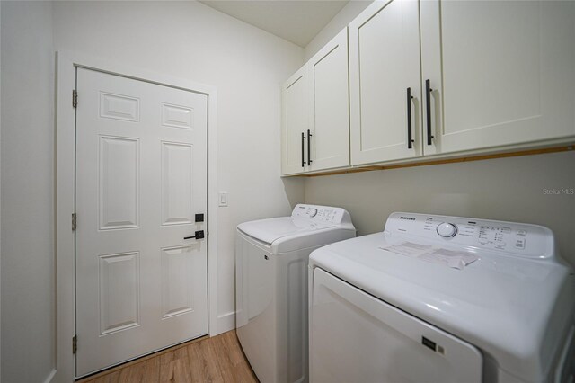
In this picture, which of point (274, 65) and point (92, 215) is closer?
point (92, 215)

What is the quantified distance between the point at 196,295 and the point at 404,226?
163cm

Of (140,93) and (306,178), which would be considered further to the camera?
(306,178)

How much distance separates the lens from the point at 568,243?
810 mm

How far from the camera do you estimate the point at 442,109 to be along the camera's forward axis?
0.90m

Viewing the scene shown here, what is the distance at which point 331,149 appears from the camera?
4.73 ft

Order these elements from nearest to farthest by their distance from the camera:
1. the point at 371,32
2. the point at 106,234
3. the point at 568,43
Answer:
the point at 568,43 → the point at 371,32 → the point at 106,234

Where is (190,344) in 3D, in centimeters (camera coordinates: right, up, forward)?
(-76, -121, 162)

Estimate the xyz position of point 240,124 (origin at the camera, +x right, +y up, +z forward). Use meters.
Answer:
(-0.43, 0.61, 1.87)

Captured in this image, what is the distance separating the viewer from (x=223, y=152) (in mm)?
1789

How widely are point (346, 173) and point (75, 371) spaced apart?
7.59ft

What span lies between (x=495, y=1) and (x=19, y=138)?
2.14 meters

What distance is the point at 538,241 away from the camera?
77 centimetres

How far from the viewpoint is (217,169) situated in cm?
176

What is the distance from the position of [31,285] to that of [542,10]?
2.44m

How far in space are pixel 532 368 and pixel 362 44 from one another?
145 centimetres

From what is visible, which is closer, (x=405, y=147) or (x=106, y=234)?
(x=405, y=147)

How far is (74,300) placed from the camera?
1.30 m

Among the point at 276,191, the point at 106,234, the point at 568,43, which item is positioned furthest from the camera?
the point at 276,191

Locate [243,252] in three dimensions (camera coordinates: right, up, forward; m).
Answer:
(-0.33, -0.45, 1.51)

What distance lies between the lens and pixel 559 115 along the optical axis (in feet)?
2.09

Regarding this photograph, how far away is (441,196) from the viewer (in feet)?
3.82

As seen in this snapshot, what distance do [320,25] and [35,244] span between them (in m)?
2.63
